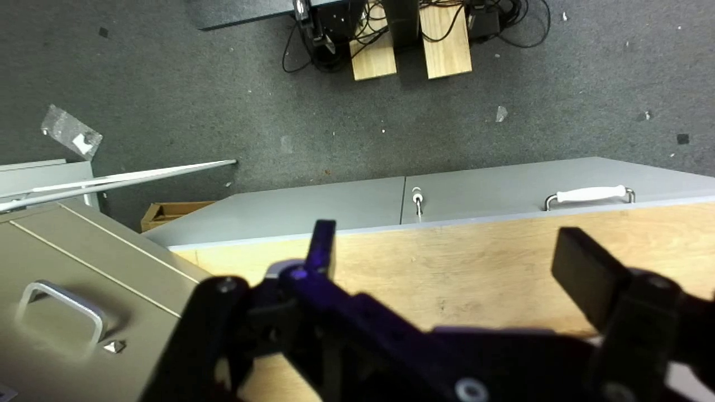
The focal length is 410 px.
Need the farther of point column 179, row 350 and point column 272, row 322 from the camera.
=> point column 272, row 322
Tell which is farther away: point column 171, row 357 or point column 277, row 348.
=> point column 277, row 348
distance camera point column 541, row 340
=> ~3.7in
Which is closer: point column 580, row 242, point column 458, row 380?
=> point column 458, row 380
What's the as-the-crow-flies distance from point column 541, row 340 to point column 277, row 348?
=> ~2.8in
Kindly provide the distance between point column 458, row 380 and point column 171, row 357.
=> ~2.2in
